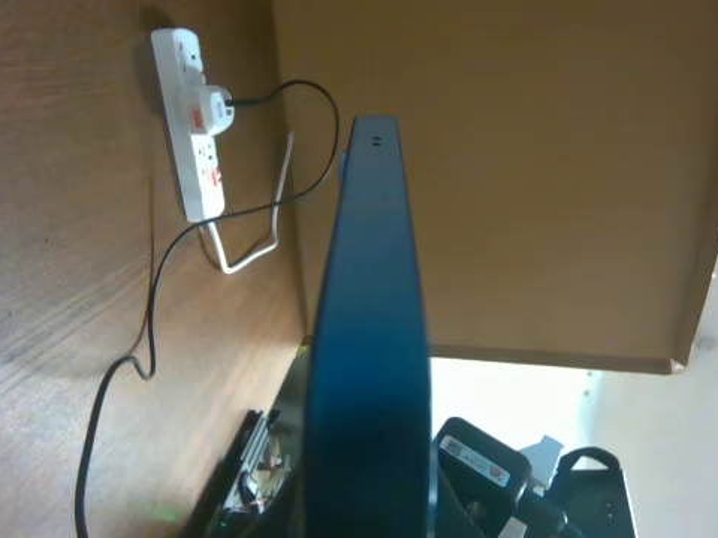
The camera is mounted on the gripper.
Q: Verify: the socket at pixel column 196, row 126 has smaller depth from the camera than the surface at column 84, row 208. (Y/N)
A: N
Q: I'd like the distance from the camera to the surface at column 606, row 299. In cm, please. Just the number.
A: 91.5
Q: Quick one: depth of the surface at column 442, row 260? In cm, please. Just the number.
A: 95.1
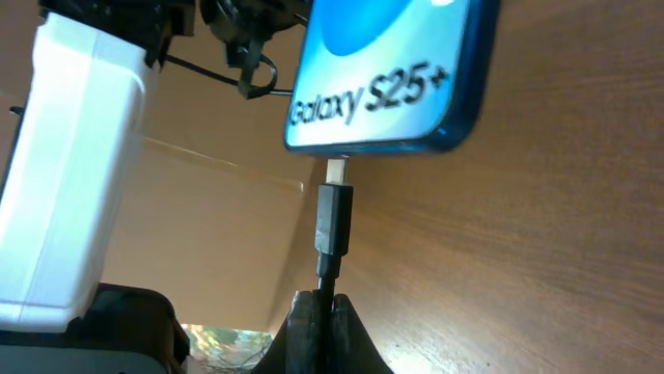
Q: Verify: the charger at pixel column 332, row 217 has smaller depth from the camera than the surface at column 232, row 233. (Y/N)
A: Y
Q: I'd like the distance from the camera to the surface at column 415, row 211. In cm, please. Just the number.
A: 48.2
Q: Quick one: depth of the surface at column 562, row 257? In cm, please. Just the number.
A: 29.1
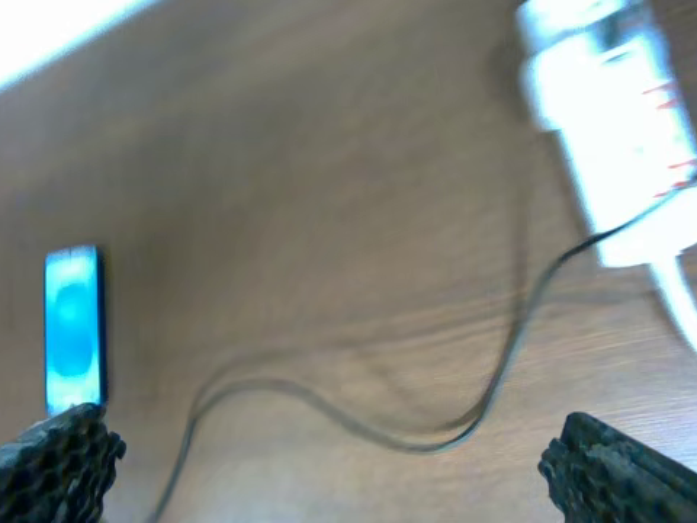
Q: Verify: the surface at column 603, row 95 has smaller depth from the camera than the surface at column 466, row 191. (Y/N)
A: Y
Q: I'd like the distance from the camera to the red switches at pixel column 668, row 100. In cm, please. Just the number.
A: 31.5
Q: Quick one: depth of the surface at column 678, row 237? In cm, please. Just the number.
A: 30.2
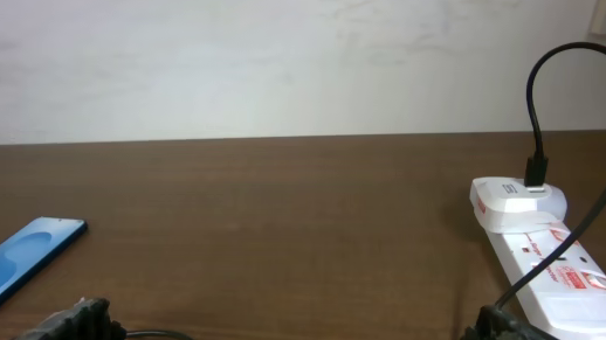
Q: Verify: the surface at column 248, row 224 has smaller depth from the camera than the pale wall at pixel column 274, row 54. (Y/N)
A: Y
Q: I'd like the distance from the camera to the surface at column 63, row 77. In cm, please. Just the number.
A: 62.3
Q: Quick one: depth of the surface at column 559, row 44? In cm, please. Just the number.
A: 53.8
